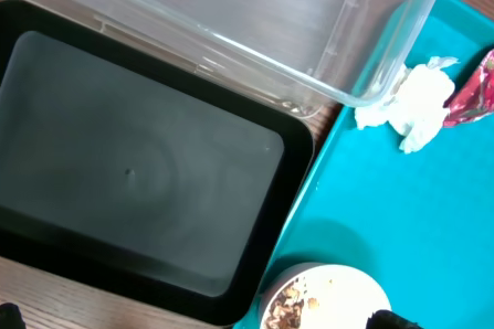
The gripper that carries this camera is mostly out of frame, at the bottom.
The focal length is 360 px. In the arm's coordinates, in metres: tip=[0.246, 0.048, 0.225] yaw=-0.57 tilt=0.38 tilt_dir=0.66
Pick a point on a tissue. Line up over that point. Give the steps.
Tissue: at (410, 107)
Spot straight below the gripper: (161, 209)
Error right in the picture ≈ 0.216 m
Error up in the picture ≈ 0.093 m
Picture right, in the arm's axes = (cos(yaw), sin(yaw)) = (cos(-0.57), sin(-0.57)) = (0.842, -0.540)
Picture up, in the arm's axes = (-sin(yaw), cos(yaw)) = (0.540, 0.842)
Move = error right × picture right + error up × picture up = 0.216 × (0.842, -0.540) + 0.093 × (0.540, 0.842) = (0.232, -0.038) m
New position = tip + move = (0.246, 0.048) + (0.232, -0.038) = (0.478, 0.010) m
Distance to move = √(0.232² + (-0.038)²) = 0.235 m
Already lined up (within 0.02 m)? 0.235 ≥ 0.02, so no
